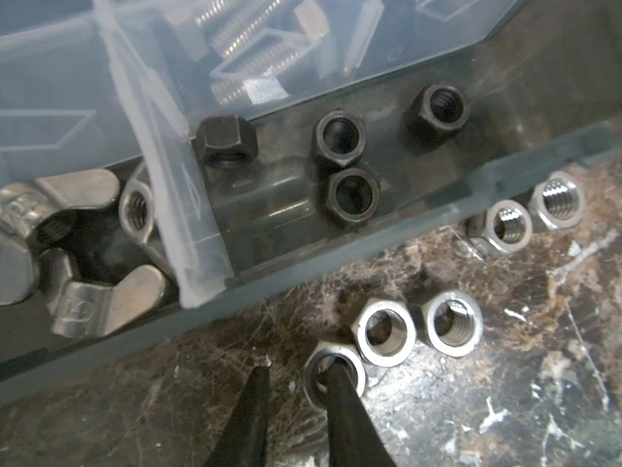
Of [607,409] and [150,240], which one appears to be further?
[607,409]

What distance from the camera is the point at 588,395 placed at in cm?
12.2

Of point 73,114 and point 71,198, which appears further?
point 71,198

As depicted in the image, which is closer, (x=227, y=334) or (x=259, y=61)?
(x=259, y=61)

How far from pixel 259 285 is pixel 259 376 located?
39 millimetres

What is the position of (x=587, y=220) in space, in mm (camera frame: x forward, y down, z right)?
(131, -6, 130)

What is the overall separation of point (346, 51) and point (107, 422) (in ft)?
0.526

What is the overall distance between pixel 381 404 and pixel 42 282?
139mm

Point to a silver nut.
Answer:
(359, 374)

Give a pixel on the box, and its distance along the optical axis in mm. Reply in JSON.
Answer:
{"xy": [120, 343], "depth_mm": 57}

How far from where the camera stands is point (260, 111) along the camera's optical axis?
109 millimetres

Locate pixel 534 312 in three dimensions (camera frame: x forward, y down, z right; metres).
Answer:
(0.123, 0.033, 0.100)

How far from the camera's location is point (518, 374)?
11.9cm

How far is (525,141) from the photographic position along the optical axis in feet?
0.418

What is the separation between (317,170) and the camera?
11.6 centimetres

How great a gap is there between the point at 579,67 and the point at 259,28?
11.5cm

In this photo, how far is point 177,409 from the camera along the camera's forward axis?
10.1cm

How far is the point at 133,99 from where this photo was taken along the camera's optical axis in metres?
0.054

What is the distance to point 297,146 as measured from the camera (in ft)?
0.380
